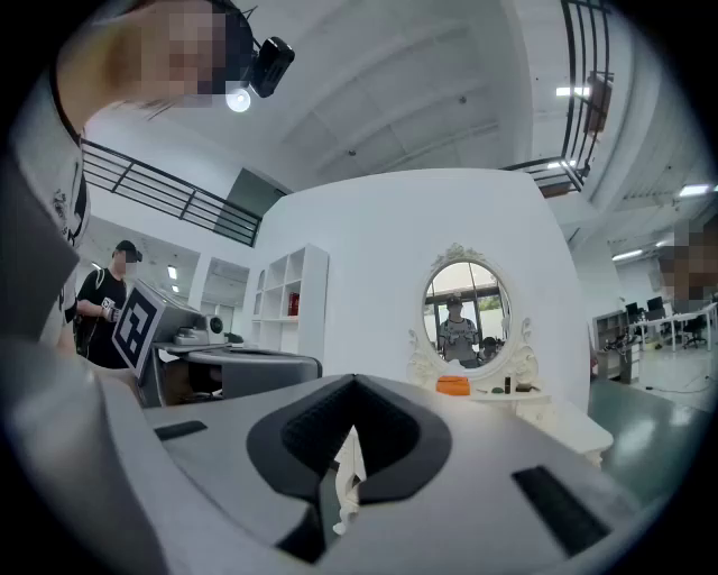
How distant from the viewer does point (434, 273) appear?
2.918 feet

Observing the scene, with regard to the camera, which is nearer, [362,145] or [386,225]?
[386,225]

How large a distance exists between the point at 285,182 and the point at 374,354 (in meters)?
3.868

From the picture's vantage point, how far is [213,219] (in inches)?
105.18

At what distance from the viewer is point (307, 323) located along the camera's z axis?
1175mm

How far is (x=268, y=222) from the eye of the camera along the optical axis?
2.872m

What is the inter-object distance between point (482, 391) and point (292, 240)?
2.241 metres

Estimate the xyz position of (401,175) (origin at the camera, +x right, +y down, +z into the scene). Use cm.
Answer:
(35.3, -92.5, 125.8)

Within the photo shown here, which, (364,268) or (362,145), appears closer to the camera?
(364,268)

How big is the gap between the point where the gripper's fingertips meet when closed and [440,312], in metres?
0.874

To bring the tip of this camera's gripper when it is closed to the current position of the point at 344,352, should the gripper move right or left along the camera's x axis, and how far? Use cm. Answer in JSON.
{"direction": "left", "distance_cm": 8.7}

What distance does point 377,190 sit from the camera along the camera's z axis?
1.364 m

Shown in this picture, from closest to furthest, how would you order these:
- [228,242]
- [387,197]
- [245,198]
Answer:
1. [387,197]
2. [228,242]
3. [245,198]

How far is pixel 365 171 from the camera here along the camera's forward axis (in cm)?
324.3

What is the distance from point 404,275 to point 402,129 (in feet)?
9.451

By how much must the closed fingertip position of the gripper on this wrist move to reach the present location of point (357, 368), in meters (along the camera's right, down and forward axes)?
(-0.003, 0.468, 0.897)

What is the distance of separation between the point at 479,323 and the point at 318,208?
1928 millimetres

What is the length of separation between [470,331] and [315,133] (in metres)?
3.868

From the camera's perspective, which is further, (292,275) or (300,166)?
(300,166)

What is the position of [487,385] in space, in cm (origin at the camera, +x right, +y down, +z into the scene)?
(58.9, 45.8, 60.2)

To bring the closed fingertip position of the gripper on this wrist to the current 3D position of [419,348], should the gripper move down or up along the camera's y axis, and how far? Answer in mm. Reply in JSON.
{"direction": "down", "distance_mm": 277}

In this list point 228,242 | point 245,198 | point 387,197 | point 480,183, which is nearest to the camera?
point 480,183

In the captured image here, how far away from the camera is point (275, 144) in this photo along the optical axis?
9.030 feet

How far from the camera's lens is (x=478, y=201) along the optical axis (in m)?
0.828

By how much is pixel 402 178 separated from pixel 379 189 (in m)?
0.214

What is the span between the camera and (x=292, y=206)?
7.895 feet

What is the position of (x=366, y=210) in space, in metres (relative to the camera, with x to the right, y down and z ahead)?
(0.062, -0.638, 1.364)
